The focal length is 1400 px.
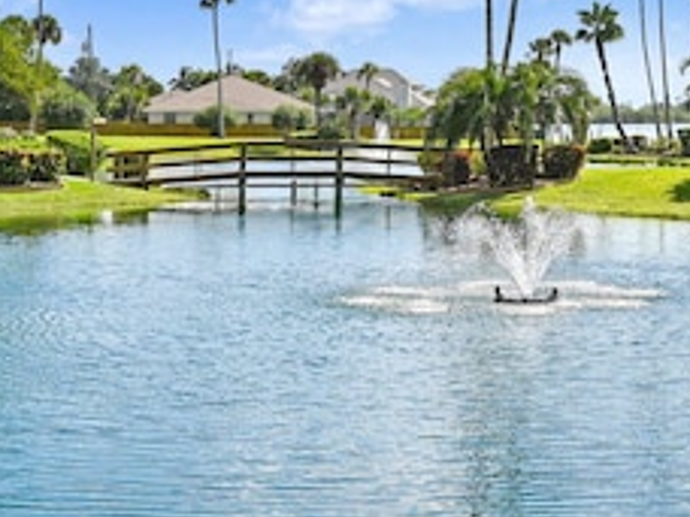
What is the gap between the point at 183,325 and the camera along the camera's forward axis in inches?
897

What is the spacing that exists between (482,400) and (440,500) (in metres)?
4.09

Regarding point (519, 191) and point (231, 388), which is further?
point (519, 191)

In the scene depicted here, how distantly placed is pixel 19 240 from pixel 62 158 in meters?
23.1

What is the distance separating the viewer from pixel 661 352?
19260 millimetres

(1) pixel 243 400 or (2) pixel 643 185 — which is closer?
(1) pixel 243 400

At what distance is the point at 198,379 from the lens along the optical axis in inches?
700

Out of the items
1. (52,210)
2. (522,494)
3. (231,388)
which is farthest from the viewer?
(52,210)

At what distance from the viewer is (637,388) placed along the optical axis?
16.7 meters

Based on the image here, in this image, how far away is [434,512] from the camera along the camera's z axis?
11669 millimetres

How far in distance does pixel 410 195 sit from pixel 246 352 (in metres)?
46.7

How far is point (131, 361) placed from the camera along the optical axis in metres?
19.3

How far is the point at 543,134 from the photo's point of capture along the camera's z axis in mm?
63265

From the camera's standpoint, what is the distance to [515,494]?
39.7 feet

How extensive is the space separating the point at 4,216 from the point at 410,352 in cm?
3378

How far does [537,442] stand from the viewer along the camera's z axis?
13.9 metres

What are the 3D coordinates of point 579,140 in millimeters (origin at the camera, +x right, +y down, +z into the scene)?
(10783, -5383, 63710)

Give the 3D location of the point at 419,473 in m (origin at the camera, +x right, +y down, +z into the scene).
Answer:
(0.69, 1.92, 12.92)

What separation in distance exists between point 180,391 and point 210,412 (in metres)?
1.37

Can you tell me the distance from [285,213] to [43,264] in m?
25.1

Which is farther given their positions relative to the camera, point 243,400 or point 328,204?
point 328,204

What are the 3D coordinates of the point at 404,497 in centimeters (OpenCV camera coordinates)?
(52, 200, 1213)

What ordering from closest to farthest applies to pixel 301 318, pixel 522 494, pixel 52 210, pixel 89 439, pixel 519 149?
pixel 522 494 → pixel 89 439 → pixel 301 318 → pixel 52 210 → pixel 519 149
